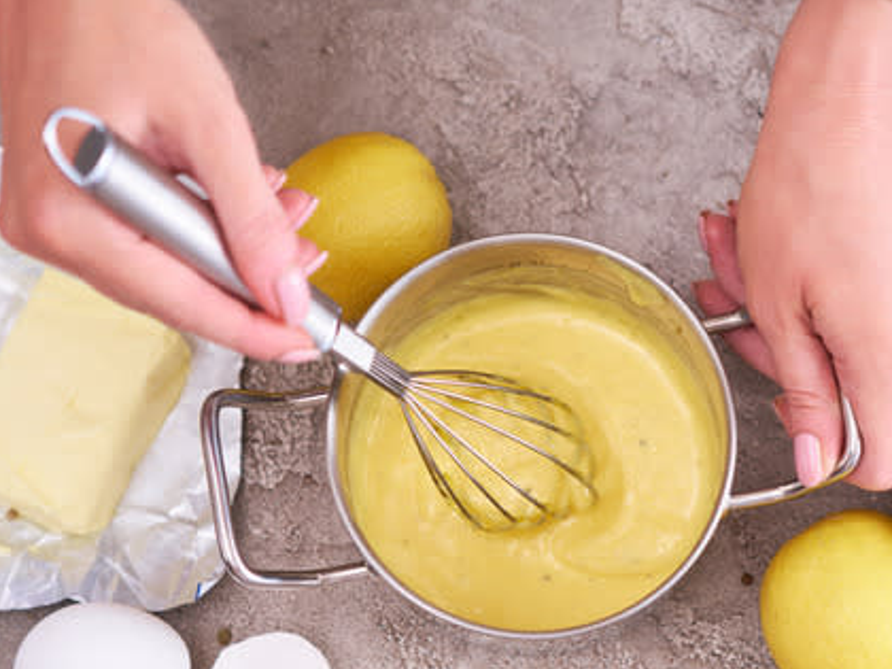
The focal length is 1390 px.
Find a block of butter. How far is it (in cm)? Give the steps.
Pixel: (69, 406)
Edges: (9, 508), (126, 309)
Size in the image = sqrt((126 - 9)**2 + (508 - 309)**2) = 231 px
Physical size ~ 8.0 cm
Depth = focal length * physical size / size in the image = 1390 * 8.0 / 231 = 48.1 cm
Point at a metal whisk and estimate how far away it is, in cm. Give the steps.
Pixel: (440, 406)
Edges: (45, 126), (585, 504)
Size in the image = sqrt((585 - 45)**2 + (504 - 126)**2) = 659 px
Physical size ~ 20.8 cm
Depth = focal length * physical size / size in the image = 1390 * 20.8 / 659 = 43.9 cm
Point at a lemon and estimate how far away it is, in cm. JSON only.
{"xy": [856, 614], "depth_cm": 43.6}
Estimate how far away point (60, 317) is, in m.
0.483
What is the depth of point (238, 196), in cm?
33.1
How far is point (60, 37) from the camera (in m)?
0.353
